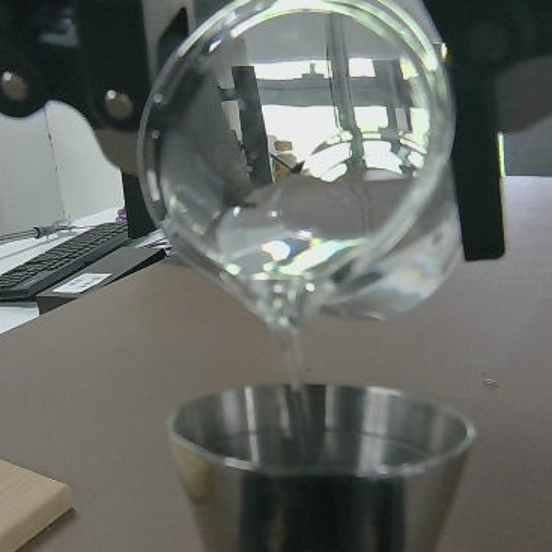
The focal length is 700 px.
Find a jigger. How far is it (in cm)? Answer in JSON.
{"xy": [322, 489], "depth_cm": 8.6}
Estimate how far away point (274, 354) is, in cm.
62.3
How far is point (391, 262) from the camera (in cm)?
11.4
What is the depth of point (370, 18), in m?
0.103
